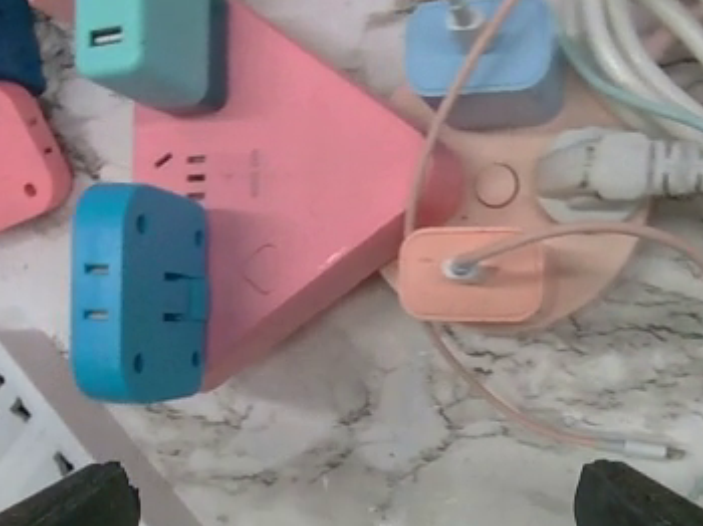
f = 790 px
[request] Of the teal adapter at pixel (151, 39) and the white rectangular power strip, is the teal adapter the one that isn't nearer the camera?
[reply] no
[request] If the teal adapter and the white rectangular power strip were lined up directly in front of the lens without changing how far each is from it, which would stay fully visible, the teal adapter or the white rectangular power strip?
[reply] the teal adapter
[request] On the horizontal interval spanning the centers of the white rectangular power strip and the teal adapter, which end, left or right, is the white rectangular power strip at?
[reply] left
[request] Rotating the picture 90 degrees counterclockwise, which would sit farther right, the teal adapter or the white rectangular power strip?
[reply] the white rectangular power strip
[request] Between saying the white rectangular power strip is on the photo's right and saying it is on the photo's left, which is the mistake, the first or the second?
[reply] the first
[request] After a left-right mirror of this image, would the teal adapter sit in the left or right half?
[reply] right
